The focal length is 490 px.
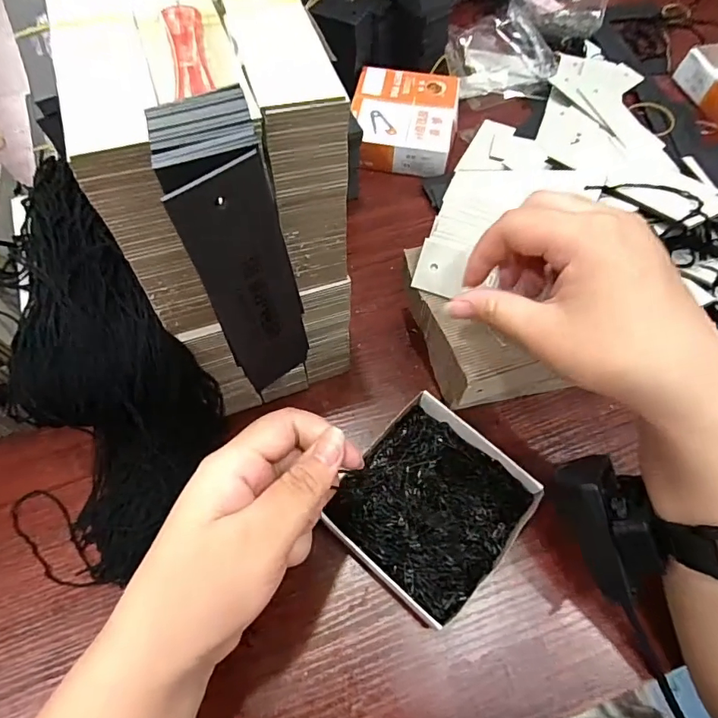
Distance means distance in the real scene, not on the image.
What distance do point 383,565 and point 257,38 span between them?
26.6cm

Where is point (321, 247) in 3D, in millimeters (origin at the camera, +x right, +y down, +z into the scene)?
(-19, -56, 243)

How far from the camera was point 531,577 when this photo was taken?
0.294m

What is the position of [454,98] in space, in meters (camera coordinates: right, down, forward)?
(0.091, -0.249, 0.464)

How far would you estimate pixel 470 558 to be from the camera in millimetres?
282

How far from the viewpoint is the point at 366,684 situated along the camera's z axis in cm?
26.9

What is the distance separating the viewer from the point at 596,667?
274 millimetres

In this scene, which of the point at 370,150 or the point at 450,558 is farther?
the point at 370,150

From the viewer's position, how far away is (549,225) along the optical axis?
0.210m

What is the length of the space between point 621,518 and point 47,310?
297 millimetres

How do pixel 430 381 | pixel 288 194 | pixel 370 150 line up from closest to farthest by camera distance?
pixel 288 194, pixel 430 381, pixel 370 150

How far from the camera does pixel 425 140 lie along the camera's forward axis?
1.428 ft

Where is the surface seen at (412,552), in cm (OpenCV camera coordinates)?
(3.1, 11.4, 28.5)

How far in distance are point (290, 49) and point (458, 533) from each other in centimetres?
26.2

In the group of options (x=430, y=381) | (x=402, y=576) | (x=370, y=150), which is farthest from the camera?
(x=370, y=150)

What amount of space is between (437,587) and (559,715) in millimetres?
91

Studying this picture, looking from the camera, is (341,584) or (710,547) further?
(341,584)

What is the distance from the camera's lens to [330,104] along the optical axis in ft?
0.582

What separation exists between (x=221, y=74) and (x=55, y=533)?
281mm

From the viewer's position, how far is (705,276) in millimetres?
329

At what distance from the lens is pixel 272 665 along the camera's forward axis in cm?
27.5

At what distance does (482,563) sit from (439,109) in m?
0.394
